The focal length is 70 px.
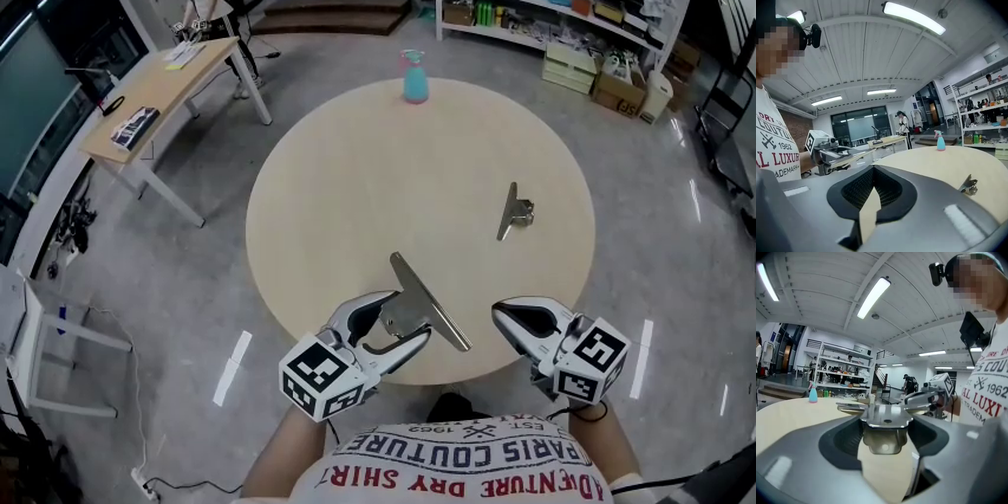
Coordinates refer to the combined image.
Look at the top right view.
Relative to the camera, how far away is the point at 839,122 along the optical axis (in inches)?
139.85

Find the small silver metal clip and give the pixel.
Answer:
(969,184)

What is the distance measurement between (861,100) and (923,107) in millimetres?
3569

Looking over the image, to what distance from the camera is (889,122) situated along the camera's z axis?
404.3 cm

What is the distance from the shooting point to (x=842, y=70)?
1.512m

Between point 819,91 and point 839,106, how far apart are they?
164.2 centimetres

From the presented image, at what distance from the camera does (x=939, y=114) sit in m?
4.177

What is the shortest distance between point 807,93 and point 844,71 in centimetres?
160.7

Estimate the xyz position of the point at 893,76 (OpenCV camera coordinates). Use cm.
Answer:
(43.0, -173.1, 230.5)

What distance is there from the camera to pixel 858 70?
66.62 inches

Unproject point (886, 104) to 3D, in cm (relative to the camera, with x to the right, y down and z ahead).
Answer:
(23.8, -119.4, 397.1)

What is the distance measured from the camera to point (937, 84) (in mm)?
3958

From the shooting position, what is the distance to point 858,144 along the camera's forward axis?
372.8 centimetres

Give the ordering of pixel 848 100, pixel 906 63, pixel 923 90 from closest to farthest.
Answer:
1. pixel 906 63
2. pixel 848 100
3. pixel 923 90

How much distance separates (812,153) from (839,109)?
3.970m

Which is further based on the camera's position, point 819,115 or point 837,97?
point 819,115

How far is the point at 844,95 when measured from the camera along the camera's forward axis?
263.9cm

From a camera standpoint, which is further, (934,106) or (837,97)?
(934,106)
